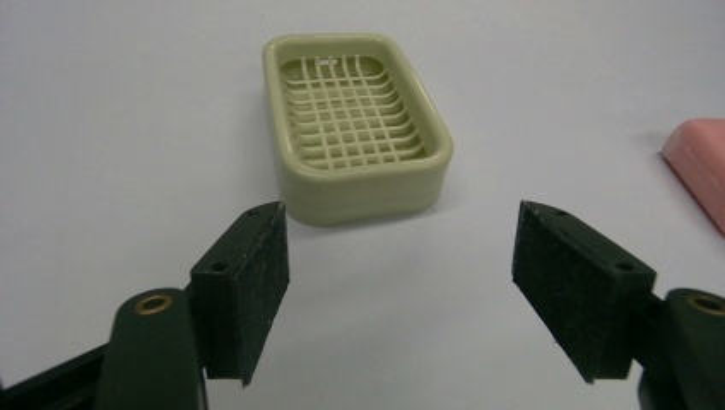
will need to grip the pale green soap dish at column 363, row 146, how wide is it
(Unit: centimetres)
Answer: 8.4 centimetres or so.
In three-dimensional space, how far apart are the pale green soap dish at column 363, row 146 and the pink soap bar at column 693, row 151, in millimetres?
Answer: The distance is about 197 millimetres.
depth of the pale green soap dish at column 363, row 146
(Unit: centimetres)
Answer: The pale green soap dish at column 363, row 146 sits about 19.9 centimetres away.
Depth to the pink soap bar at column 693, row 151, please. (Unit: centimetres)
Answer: Looks like 21.9 centimetres.
